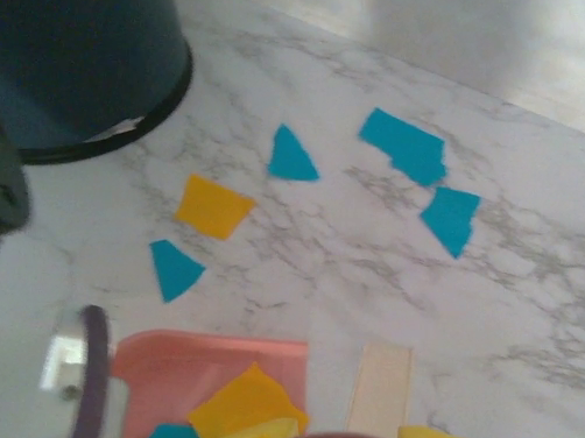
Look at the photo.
1. With the gripper opened to 0.036 m, will the loose paper scraps at pixel <213, 205> fit between the fingers? True or false?
false
2. How far off is the dark bin at pixel <65, 66> from the table at pixel <578, 311>? Answer in m. A rough figure will do.
0.42 m
